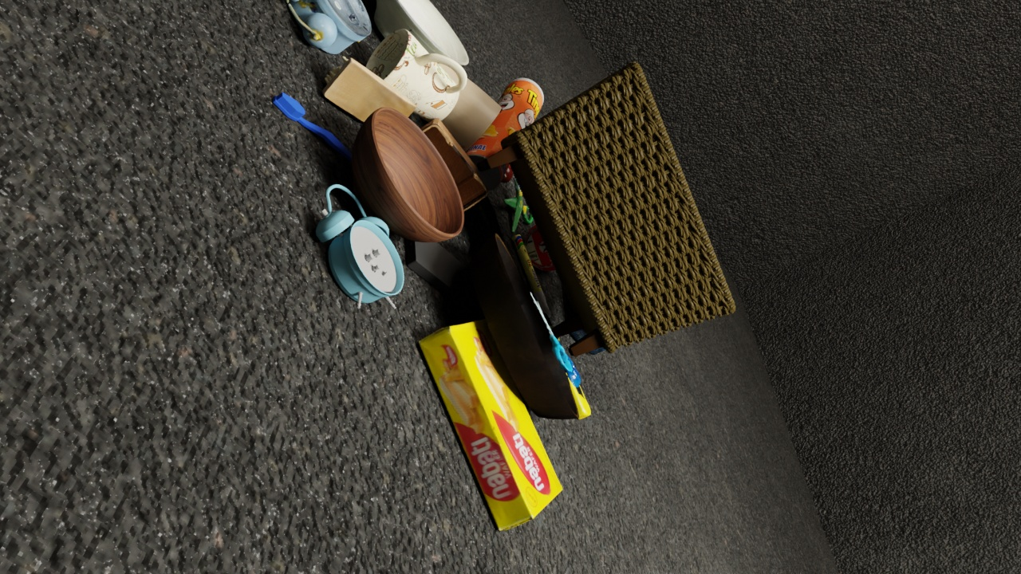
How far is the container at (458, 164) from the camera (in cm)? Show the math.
Edges: (433, 119), (477, 202)
Real size across the view ≈ 11.7 cm
Size in the image = sqrt((477 - 433)^2 + (202 - 119)^2) = 94 px
Focal length ≈ 730 px
Depth = focal length * real size / size in the image = 730 * 11.7 / 94 = 90.9 cm
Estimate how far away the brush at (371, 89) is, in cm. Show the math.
Edges: (339, 67), (408, 117)
Real size across the view ≈ 9.6 cm
Size in the image = sqrt((408 - 339)^2 + (117 - 67)^2) = 85 px
Depth = focal length * real size / size in the image = 730 * 9.6 / 85 = 82.4 cm
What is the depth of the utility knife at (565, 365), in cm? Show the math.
Edges: (538, 301), (582, 419)
Real size across the view ≈ 17.5 cm
Size in the image = sqrt((582 - 538)^2 + (419 - 301)^2) = 126 px
Depth = focal length * real size / size in the image = 730 * 17.5 / 126 = 101.4 cm
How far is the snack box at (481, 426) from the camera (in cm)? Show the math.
Edges: (449, 326), (533, 519)
Real size across the view ≈ 21.2 cm
Size in the image = sqrt((533 - 449)^2 + (519 - 326)^2) = 210 px
Depth = focal length * real size / size in the image = 730 * 21.2 / 210 = 73.7 cm
